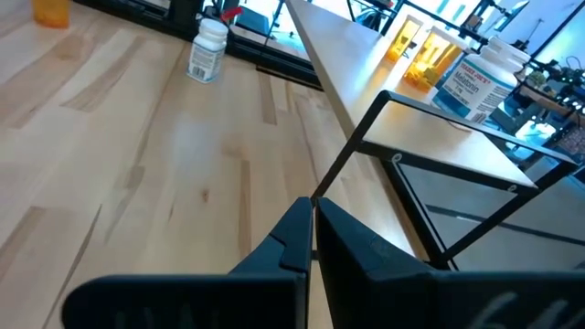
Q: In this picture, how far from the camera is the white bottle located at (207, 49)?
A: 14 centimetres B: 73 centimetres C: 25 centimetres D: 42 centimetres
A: D
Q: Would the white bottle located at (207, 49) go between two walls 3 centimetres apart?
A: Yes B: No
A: B
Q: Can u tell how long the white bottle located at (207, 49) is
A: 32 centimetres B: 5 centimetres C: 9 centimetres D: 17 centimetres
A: C
